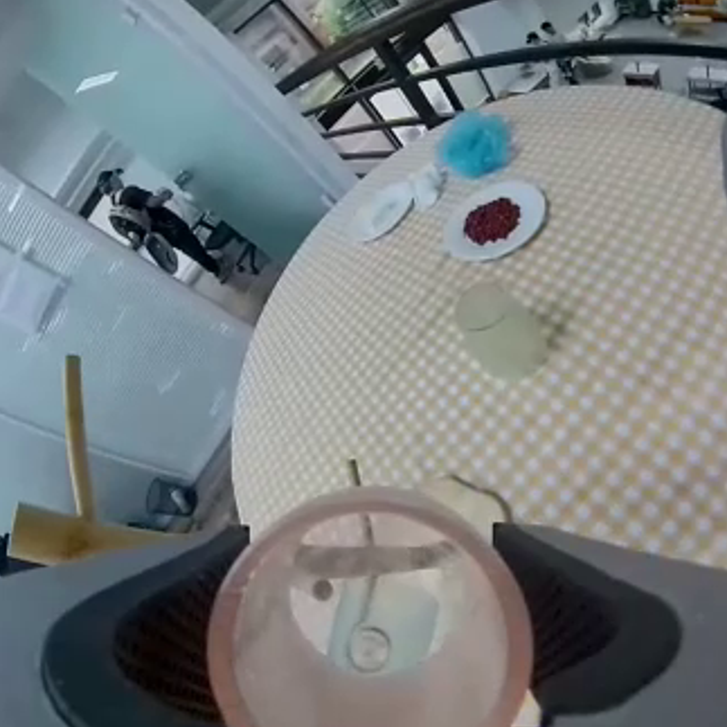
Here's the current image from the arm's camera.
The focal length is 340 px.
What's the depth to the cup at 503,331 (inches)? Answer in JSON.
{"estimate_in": 12}
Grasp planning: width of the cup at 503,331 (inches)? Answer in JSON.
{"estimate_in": 3}
